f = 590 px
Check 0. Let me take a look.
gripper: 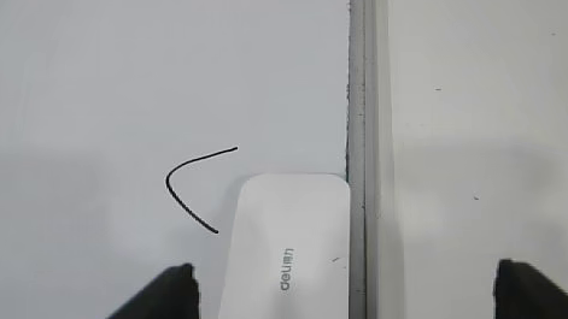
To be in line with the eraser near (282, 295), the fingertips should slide 1 inch to the left.
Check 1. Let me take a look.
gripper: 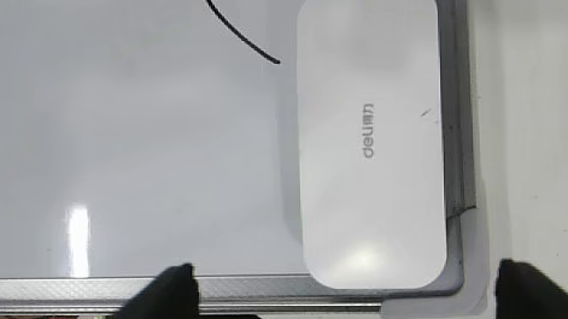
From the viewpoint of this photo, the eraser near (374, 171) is 9 inches away.
